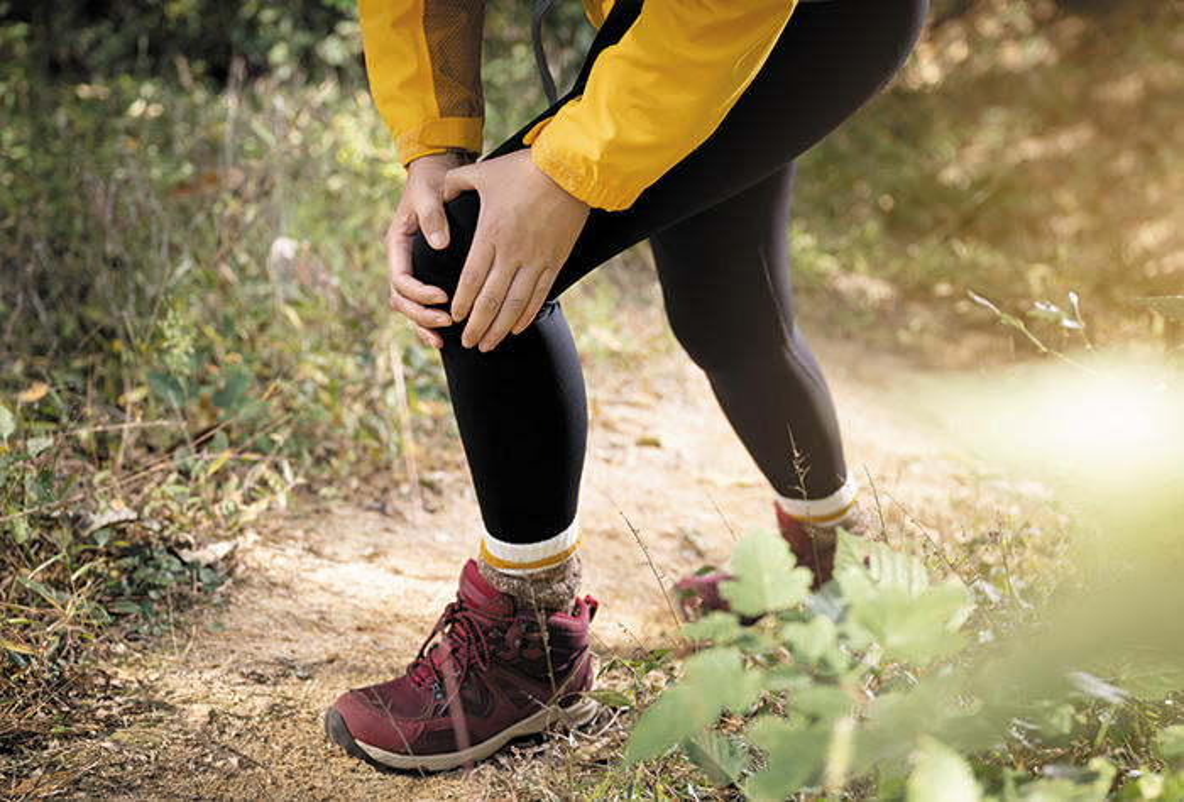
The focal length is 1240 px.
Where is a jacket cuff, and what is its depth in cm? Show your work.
Location: (579, 175)
Opposite edges: (526, 142), (631, 205)
Size in pixels = √((631 - 526)² + (205 - 142)²) = 122 px
Physical size ≈ 9.4 cm
Distance from the camera = focal length · physical size / size in pixels = 1240 · 9.4 / 122 = 95.5 cm
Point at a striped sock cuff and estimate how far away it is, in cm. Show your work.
Location: (530, 552)
Opposite edges: (482, 559), (579, 543)
Size in pixels = √((579 - 482)² + (559 - 543)²) = 98 px
Physical size ≈ 8.8 cm
Distance from the camera = focal length · physical size / size in pixels = 1240 · 8.8 / 98 = 111.3 cm
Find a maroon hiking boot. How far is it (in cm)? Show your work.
Location: (474, 686)
Opposite edges: (339, 743), (596, 608)
Size in pixels = √((596 - 339)² + (743 - 608)²) = 290 px
Physical size ≈ 26.9 cm
Distance from the camera = focal length · physical size / size in pixels = 1240 · 26.9 / 290 = 115.0 cm
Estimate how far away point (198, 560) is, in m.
1.411
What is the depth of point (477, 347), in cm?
104.5
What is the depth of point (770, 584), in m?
0.743
